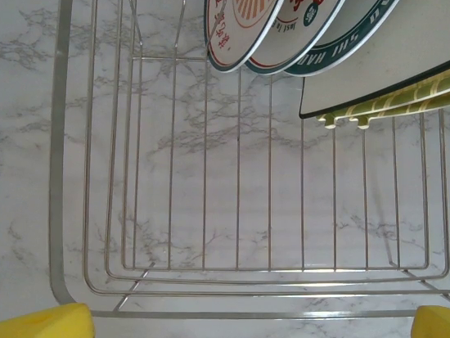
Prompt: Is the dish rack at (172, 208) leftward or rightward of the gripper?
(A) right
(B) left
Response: B

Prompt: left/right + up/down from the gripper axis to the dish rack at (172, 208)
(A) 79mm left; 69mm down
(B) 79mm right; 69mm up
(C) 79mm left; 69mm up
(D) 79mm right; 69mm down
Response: A

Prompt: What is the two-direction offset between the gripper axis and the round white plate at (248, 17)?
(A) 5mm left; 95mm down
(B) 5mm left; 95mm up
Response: B

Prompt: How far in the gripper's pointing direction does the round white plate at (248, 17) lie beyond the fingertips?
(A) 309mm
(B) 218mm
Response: B

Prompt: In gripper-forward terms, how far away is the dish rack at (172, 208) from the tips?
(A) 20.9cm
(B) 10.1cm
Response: A

